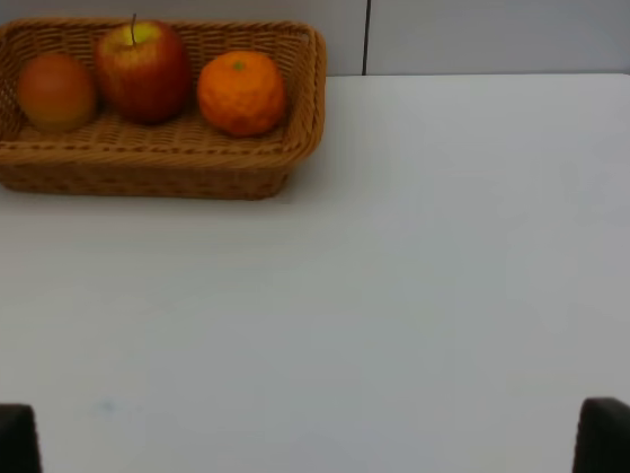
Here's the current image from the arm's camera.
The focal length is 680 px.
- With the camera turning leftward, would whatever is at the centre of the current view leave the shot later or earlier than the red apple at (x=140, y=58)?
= earlier
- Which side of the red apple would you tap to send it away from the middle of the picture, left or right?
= right
